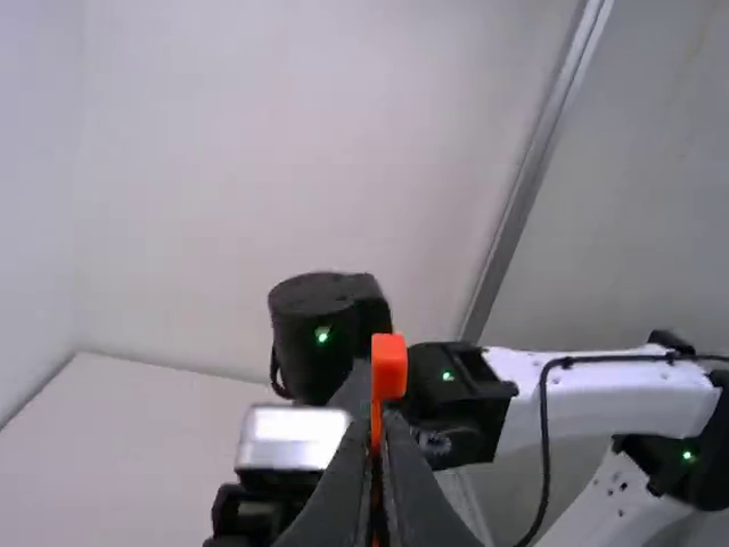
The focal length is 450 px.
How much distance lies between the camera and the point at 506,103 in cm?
79.3

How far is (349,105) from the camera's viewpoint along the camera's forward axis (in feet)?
2.56

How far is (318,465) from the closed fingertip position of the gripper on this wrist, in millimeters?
81

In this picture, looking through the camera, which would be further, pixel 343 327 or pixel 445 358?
pixel 445 358

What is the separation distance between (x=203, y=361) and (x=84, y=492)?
0.35m

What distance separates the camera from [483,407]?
0.29 m

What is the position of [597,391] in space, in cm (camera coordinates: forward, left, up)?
(32.4, -16.4, -8.3)

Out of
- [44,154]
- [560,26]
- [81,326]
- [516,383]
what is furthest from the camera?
[81,326]

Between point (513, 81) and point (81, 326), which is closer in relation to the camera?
point (513, 81)

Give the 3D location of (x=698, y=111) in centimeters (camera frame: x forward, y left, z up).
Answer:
(80.7, -59.5, 30.6)

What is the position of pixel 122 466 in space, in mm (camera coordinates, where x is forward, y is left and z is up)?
(693, 396, -297)

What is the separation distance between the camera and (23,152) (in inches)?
24.96

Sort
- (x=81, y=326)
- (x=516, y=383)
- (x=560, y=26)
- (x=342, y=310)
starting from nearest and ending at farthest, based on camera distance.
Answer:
(x=342, y=310) → (x=516, y=383) → (x=560, y=26) → (x=81, y=326)

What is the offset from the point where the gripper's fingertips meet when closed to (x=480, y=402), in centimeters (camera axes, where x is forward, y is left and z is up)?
(19.3, -6.8, -4.7)

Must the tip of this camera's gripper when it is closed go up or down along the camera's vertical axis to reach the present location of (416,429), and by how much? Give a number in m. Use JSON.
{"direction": "down", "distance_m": 0.059}

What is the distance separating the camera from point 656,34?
752 mm

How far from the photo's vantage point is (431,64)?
0.76 m

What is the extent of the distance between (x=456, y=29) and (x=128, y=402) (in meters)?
0.89

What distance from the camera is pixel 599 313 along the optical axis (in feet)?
3.16

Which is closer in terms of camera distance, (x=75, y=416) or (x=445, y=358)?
(x=445, y=358)

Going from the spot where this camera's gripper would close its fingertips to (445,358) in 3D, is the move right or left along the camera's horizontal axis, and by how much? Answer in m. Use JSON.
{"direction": "right", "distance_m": 0.051}

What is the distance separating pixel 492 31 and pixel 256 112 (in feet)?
1.40

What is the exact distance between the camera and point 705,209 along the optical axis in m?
0.88

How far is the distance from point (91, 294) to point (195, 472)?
426mm

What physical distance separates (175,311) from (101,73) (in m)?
0.45

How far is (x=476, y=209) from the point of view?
0.87 meters

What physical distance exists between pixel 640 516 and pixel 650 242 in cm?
67.8
